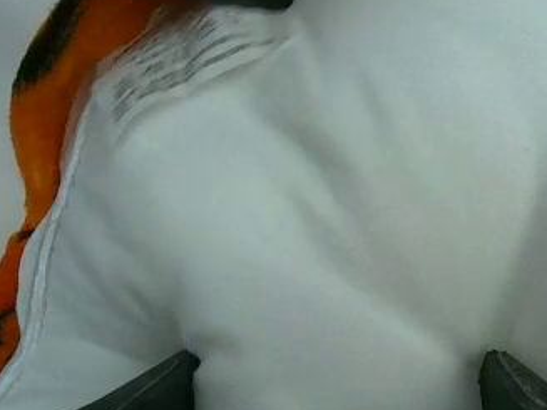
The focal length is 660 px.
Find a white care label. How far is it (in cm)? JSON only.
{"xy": [199, 46], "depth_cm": 14.3}
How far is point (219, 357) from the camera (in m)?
0.132
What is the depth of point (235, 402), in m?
0.132
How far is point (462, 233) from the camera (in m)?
0.136
